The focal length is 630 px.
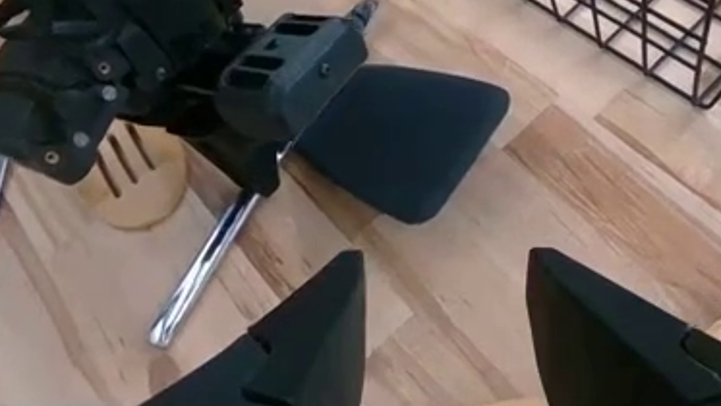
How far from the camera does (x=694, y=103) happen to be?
0.972 feet

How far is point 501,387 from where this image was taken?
0.888 ft

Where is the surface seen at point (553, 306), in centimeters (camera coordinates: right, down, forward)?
(2.8, 1.5, 9.1)

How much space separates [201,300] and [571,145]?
0.200m

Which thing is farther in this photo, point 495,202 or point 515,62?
point 515,62

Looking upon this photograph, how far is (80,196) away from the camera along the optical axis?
37.0 cm

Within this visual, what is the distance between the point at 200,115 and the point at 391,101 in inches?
3.85

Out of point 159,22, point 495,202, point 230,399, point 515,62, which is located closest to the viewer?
point 230,399

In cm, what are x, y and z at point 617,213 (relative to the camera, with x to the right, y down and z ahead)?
(12.0, 0.5, 28.8)

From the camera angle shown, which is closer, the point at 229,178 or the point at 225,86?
the point at 225,86

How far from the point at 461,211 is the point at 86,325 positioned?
200 millimetres

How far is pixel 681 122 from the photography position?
298 millimetres

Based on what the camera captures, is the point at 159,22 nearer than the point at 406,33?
Yes

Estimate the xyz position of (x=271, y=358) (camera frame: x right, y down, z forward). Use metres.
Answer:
(-0.009, 0.017, 0.069)

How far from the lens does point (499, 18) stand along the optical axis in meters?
0.349

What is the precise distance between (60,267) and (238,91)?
0.588 ft

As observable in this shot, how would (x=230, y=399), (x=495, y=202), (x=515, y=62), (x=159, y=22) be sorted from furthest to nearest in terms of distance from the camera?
(x=515, y=62) → (x=495, y=202) → (x=159, y=22) → (x=230, y=399)

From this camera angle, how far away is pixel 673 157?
0.956ft

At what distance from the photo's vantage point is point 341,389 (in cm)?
8.1

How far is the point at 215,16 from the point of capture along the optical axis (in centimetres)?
26.6

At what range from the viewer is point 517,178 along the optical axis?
12.11 inches

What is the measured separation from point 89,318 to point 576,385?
11.97 inches

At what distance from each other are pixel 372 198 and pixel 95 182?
0.163 metres
